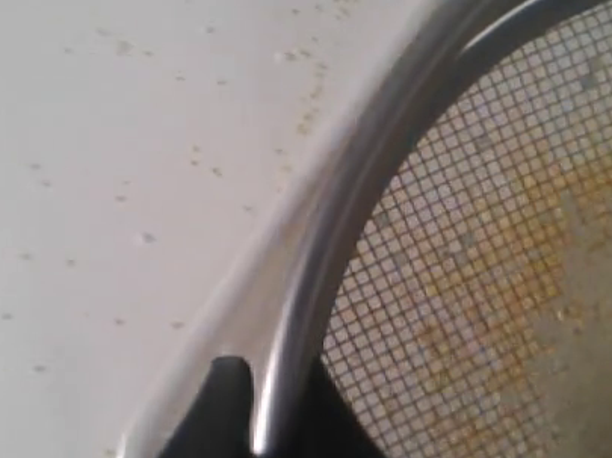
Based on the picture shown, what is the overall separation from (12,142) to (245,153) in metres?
0.067

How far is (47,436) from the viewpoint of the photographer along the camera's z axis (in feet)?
0.665

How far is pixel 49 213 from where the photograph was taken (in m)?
0.208

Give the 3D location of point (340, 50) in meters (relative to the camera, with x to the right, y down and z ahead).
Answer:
(0.011, -0.055, 0.231)

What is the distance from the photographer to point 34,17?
8.35 inches

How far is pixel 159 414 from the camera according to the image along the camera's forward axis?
0.682 feet

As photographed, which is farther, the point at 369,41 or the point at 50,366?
the point at 369,41

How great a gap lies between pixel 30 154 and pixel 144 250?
4.2cm

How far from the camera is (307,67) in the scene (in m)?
0.229

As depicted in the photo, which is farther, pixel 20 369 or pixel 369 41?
pixel 369 41

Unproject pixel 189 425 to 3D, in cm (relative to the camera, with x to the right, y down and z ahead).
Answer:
(-1.5, 2.5, 9.3)

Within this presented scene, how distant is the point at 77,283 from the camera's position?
20.8 cm

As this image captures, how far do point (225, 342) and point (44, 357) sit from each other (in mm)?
51

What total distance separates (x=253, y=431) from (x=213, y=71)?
150 millimetres

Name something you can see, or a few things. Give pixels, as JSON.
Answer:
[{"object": "mesh", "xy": [531, 265]}]

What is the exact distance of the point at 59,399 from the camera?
0.204 m

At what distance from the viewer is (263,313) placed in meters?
0.217
